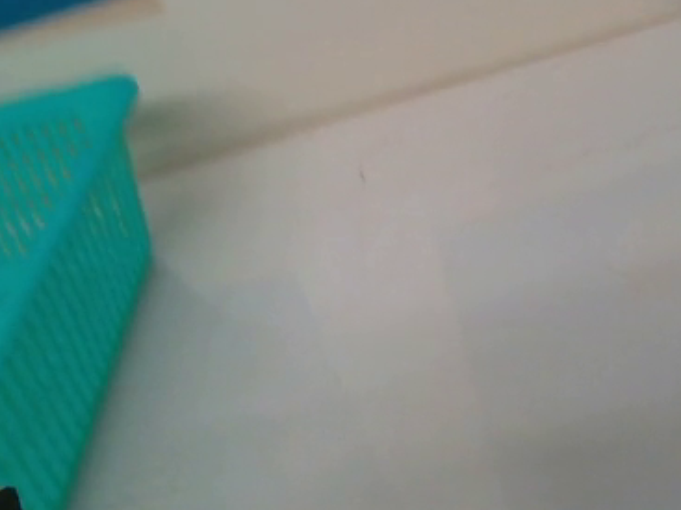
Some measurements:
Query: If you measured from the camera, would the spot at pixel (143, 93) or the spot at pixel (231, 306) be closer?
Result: spot at pixel (231, 306)
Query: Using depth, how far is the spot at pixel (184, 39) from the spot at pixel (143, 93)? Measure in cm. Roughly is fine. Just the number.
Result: 5
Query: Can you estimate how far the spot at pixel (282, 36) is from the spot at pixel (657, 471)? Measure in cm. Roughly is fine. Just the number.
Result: 36
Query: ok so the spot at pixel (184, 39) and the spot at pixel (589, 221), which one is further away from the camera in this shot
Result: spot at pixel (184, 39)
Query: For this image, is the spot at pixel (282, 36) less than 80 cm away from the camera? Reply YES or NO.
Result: YES.
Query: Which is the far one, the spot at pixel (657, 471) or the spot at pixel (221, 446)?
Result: spot at pixel (221, 446)
